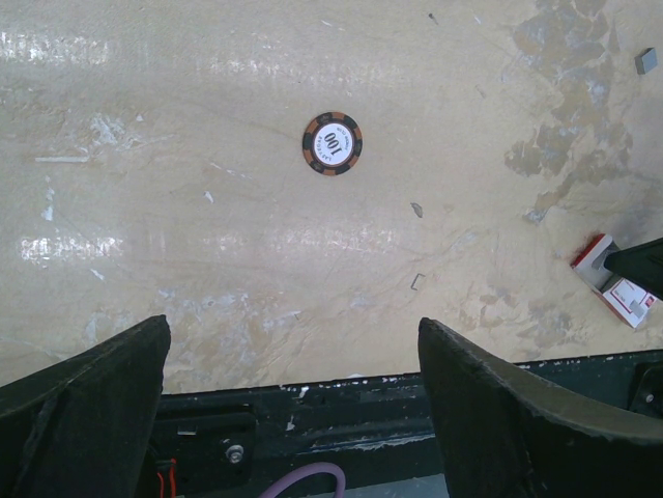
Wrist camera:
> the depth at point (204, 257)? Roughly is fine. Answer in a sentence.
It's roughly 0.28 m from the lens.
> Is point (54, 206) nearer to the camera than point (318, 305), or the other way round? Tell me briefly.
Looks like point (54, 206).
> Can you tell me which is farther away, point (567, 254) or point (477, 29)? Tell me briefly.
Farther: point (567, 254)
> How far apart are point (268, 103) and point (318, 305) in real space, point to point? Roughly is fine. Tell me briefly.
~0.14 m
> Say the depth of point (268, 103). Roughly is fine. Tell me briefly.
Estimated at 0.27 m.
